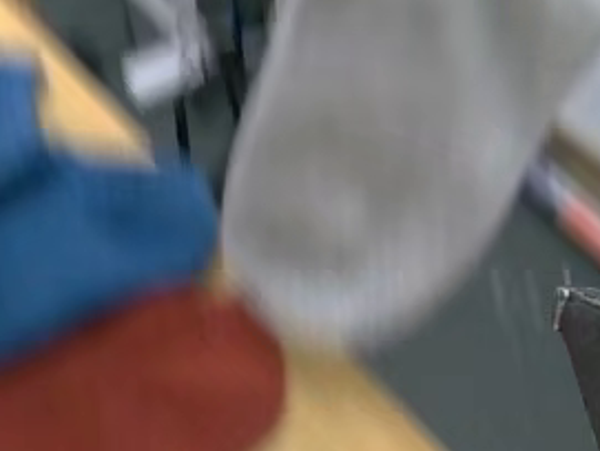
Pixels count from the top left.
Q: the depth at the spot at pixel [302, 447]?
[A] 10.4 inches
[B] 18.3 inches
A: A
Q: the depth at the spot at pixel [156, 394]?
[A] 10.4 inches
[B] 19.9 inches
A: A
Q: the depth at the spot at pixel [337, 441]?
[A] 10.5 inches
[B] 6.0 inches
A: A
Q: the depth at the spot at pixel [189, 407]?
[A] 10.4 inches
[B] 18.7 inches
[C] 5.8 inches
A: A
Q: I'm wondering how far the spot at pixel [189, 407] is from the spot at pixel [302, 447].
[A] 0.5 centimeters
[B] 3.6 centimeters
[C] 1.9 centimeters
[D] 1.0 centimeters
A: B
